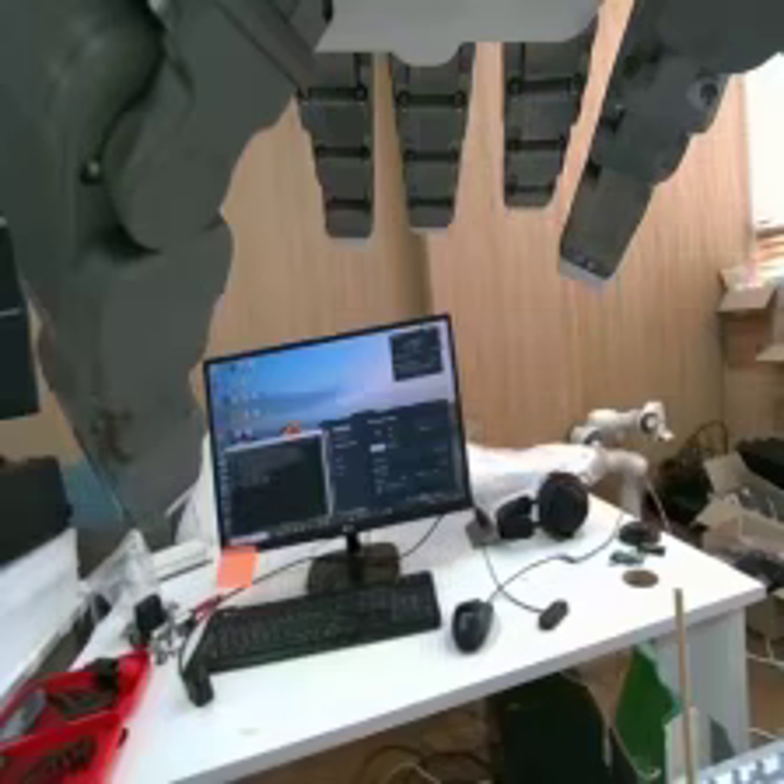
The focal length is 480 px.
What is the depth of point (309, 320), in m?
2.66
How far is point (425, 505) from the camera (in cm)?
102.6
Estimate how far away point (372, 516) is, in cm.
102.2
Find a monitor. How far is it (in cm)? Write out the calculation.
Position in the image: (351, 435)
Opposite edges: (215, 455), (460, 415)
Span in the image = √((460 − 215)² + (455 − 415)²) = 248 px
Real span ≈ 52.9 cm
Depth = focal length × real span / span in the image = 480 × 52.9 / 248 = 102.4 cm
